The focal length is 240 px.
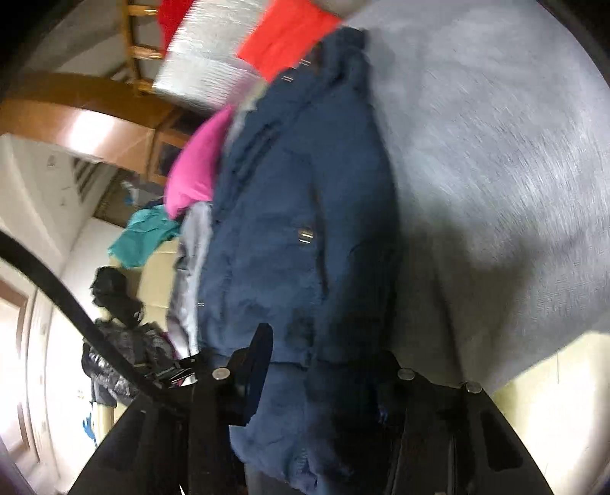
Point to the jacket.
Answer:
[300, 236]

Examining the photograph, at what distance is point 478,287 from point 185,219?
1.027 metres

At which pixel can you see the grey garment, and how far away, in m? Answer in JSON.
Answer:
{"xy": [495, 160], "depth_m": 0.070}

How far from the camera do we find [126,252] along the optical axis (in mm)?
902

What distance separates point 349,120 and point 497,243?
0.460 ft

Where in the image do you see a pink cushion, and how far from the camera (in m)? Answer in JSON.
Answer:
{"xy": [198, 167], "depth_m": 0.671}

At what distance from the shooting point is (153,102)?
0.864 m

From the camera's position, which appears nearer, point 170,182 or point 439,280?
point 439,280

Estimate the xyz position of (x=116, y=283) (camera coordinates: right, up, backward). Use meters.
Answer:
(-0.877, -0.067, -0.802)

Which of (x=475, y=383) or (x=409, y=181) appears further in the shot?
(x=409, y=181)

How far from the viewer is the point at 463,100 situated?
8.3cm

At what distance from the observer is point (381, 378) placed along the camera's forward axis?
7.8 cm

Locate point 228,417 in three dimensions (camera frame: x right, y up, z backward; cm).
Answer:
(-2.7, -5.0, -6.4)

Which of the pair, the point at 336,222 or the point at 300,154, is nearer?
the point at 336,222

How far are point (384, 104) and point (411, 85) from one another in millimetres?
28

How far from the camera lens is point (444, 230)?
95 millimetres

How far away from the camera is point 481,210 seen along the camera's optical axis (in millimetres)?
78

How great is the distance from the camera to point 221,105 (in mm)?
966

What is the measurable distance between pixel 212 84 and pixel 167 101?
11.38 inches

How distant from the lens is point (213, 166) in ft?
2.293
